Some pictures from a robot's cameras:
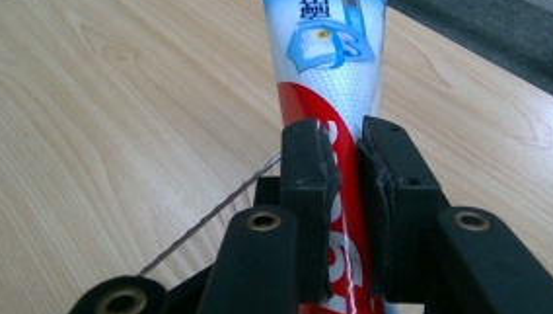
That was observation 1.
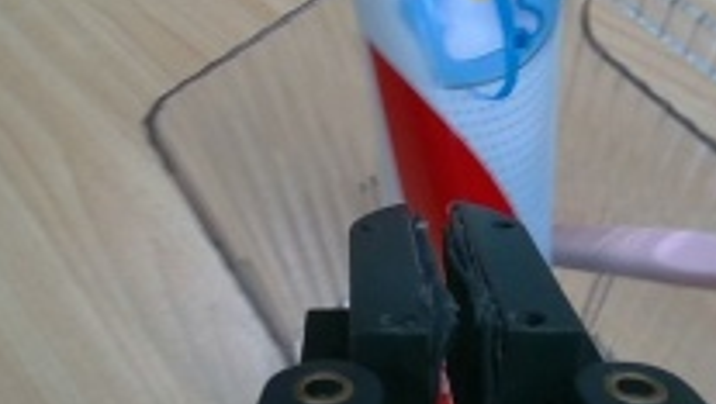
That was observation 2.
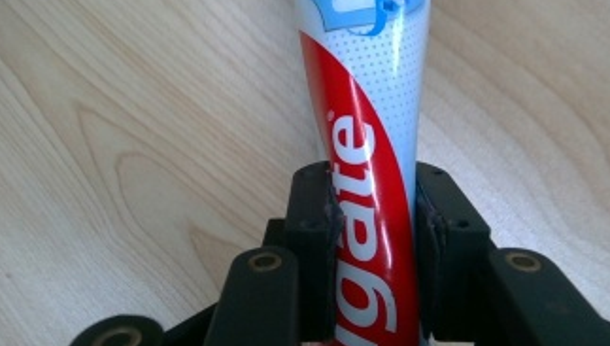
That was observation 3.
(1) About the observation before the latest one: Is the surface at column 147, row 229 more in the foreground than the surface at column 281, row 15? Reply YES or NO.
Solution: YES
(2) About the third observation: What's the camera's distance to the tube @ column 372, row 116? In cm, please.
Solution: 8.3
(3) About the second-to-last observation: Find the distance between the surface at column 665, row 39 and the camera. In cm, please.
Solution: 28.1
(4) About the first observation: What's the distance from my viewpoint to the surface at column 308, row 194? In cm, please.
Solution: 7.7
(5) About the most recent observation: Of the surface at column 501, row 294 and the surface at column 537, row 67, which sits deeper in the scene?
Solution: surface at column 537, row 67
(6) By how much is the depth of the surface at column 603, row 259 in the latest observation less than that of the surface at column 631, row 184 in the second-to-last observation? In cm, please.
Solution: 11.0
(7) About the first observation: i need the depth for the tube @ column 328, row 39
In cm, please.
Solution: 11.8
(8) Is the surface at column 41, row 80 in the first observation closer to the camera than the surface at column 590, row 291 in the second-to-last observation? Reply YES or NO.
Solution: NO
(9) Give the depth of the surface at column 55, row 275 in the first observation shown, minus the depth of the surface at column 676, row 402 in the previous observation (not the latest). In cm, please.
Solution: 18.9
